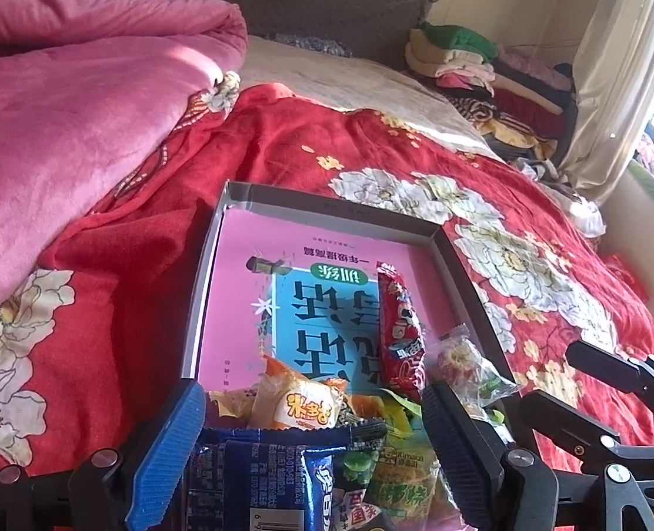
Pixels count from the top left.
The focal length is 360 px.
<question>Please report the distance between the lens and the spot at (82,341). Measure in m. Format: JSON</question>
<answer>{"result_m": 0.198}</answer>
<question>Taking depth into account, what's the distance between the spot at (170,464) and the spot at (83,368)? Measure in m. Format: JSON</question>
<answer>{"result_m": 0.156}</answer>
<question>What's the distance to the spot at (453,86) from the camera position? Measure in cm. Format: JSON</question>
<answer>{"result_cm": 151.4}</answer>
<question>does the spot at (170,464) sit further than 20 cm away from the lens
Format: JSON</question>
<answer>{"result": false}</answer>
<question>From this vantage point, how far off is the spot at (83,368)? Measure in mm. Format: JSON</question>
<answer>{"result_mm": 185}</answer>
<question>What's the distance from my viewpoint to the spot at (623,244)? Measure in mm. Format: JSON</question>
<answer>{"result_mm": 1370}</answer>
